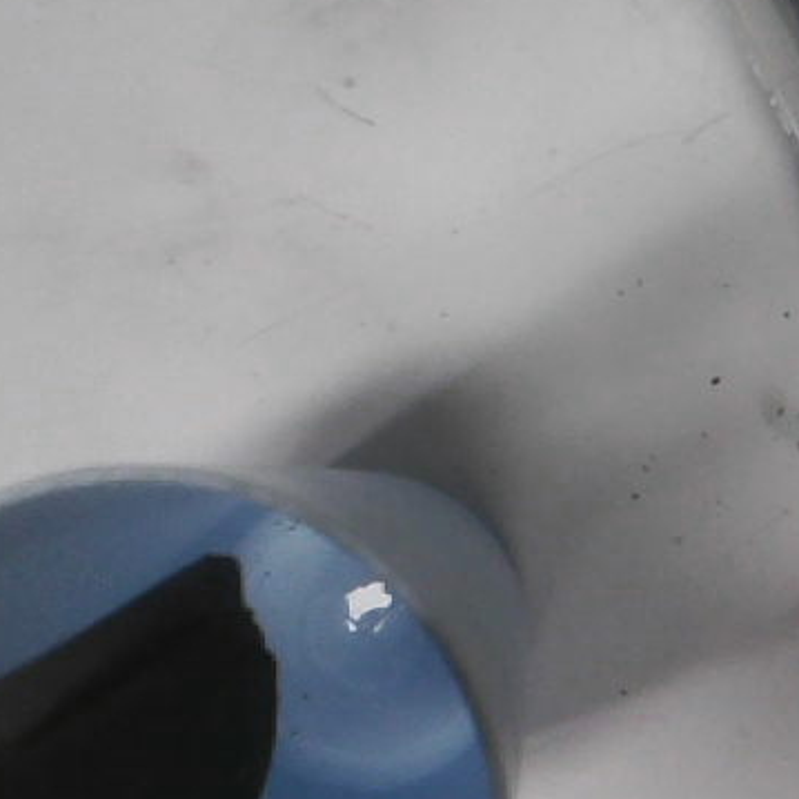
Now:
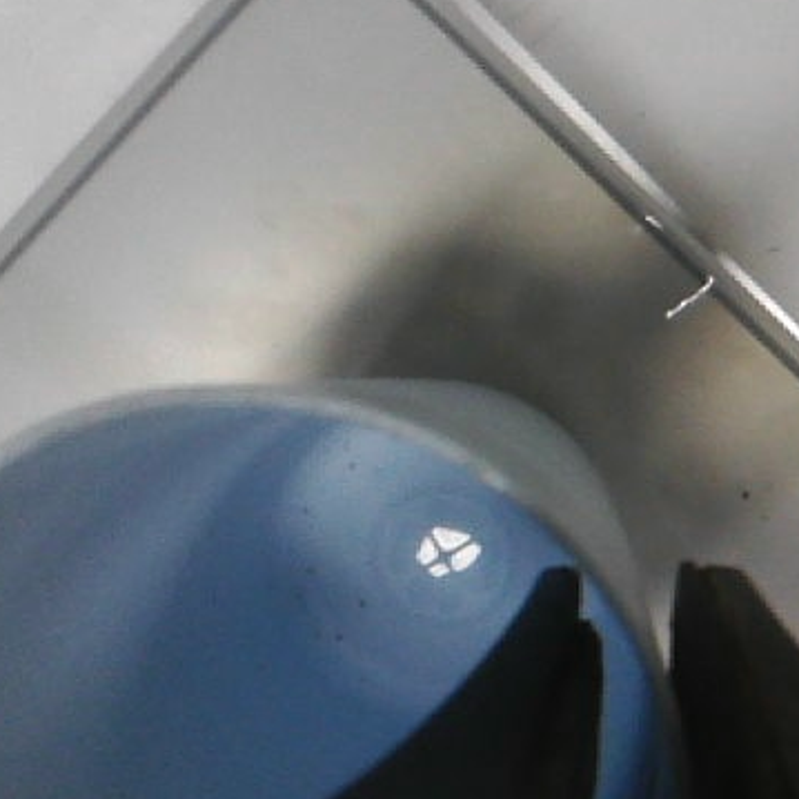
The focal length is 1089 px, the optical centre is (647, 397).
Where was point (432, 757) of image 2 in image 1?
on the gripper
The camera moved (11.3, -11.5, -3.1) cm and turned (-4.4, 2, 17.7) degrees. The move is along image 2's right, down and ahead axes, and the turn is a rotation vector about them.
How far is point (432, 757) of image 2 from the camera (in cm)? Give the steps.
Same point in image 1: it moves with the camera, so can't triangulate
Depth by eye ≈ 8.1 cm
